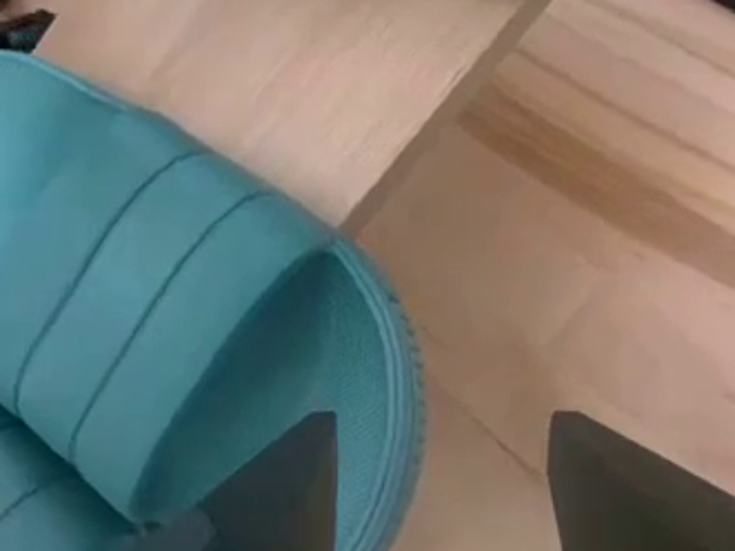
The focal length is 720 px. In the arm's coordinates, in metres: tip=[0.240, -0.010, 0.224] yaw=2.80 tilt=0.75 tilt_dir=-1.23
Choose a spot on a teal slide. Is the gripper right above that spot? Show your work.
Teal slide: pixel (149, 329)
Where the gripper would land: (686, 444)
Error right in the image ~ -0.105 m
Error up in the image ~ 0.030 m
Image right, in the arm's axes = (cos(yaw), sin(yaw)) = (cos(2.80), sin(2.80)) = (-0.942, 0.335)
Image up, in the arm's axes = (-sin(yaw), cos(yaw)) = (-0.335, -0.942)
Move = error right * image right + error up * image up = -0.105 * (-0.942, 0.335) + 0.030 * (-0.335, -0.942) = (0.089, -0.063) m
Goal = tip + move = (0.240, -0.010) + (0.089, -0.063) = (0.329, -0.073) m
Length of the move = sqrt(0.089**2 + (-0.063)**2) = 0.109 m
Lined up (within 0.02 m)? 0.109 >= 0.02, so no
